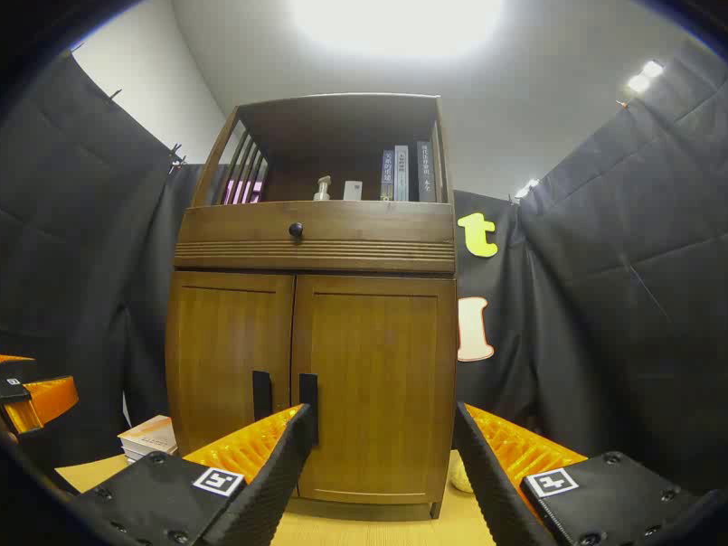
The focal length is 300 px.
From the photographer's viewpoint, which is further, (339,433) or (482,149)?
(482,149)

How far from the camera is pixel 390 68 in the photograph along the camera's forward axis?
1402mm

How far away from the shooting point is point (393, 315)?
48.5 centimetres

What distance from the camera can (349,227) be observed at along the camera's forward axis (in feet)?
1.77

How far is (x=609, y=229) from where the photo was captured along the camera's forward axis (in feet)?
2.29

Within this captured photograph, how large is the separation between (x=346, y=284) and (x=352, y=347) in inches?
4.87

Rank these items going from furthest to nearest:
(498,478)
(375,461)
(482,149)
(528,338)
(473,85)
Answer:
1. (482,149)
2. (473,85)
3. (528,338)
4. (375,461)
5. (498,478)

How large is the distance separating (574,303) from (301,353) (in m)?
0.95

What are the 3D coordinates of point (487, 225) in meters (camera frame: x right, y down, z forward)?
(0.678, -0.305, 1.489)

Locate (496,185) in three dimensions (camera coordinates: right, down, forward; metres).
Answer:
(0.837, -0.647, 1.656)

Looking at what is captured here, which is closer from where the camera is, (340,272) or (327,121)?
(340,272)

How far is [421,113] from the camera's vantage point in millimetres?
729

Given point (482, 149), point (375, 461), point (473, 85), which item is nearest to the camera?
point (375, 461)

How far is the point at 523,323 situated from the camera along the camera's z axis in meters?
1.18

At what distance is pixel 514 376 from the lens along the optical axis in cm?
109.7

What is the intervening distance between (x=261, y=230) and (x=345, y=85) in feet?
5.56

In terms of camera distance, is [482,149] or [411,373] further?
[482,149]

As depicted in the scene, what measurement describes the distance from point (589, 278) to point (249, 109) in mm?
1290

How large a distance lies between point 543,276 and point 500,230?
0.44 metres

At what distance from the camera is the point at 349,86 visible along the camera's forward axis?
5.204 feet

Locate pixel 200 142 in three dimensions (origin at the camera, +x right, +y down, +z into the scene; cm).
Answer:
(-109.8, -98.5, 152.6)

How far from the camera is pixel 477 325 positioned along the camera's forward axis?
1.24 metres

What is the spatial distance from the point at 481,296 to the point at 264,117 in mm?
1235
